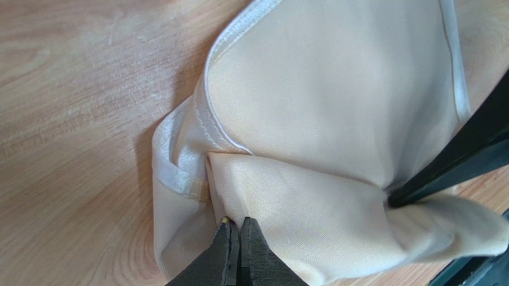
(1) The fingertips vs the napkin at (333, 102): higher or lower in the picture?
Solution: The fingertips are lower in the picture.
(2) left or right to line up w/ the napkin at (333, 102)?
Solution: Right, as far as I can tell.
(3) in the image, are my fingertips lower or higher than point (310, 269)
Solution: In the image, the fingertips appear higher than point (310, 269).
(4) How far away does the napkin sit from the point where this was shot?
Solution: 18.1 centimeters.
